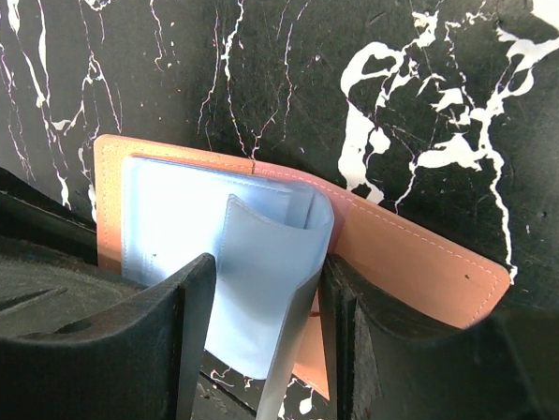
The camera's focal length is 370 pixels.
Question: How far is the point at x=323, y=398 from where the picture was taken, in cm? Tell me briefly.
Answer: About 18.8 cm from the camera.

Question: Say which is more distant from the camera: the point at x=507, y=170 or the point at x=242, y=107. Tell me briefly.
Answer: I think the point at x=242, y=107.

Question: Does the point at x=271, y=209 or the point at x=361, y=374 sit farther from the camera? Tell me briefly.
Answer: The more distant is the point at x=271, y=209.

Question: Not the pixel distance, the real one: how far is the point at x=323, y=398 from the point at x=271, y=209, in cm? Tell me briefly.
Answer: 11.5 cm or so.

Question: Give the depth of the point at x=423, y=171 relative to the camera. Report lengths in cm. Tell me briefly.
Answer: Around 12.2 cm.

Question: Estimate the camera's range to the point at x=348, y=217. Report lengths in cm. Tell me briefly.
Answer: Around 13.7 cm.

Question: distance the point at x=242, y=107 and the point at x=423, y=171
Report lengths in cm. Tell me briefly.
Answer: Just about 7.6 cm.

